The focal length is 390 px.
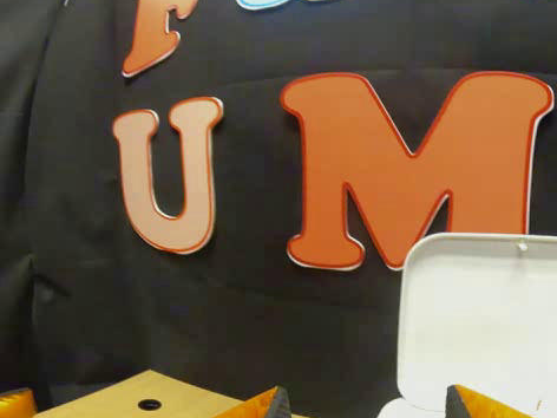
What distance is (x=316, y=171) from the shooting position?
48.4 cm

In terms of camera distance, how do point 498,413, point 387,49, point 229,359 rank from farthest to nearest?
point 229,359
point 387,49
point 498,413

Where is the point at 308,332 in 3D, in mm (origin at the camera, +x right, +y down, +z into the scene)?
(41, 212, 550)

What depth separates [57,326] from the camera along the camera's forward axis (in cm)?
69.8

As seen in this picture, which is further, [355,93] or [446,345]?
[355,93]

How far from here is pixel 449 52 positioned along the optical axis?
0.386 metres

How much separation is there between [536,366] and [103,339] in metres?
0.811

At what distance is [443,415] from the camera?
269 millimetres

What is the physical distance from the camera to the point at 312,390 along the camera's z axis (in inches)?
22.82

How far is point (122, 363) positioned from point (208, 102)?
0.651 meters

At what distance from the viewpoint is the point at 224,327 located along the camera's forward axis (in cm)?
63.4

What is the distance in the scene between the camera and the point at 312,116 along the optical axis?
0.475 m

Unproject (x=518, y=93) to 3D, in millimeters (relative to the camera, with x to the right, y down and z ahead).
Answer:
(263, -156, 350)

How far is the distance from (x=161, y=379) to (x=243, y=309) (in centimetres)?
34.3

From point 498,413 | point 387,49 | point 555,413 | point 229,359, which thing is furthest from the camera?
point 229,359

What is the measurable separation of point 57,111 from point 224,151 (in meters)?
0.394

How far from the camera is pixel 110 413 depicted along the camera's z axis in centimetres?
56.1

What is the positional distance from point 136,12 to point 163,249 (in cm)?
55.1

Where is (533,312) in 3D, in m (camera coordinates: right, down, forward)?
(0.190, 0.089, 0.229)

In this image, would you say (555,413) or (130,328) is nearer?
(555,413)

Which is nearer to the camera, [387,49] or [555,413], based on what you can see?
[555,413]

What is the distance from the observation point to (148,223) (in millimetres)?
669

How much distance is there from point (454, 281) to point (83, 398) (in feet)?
2.396
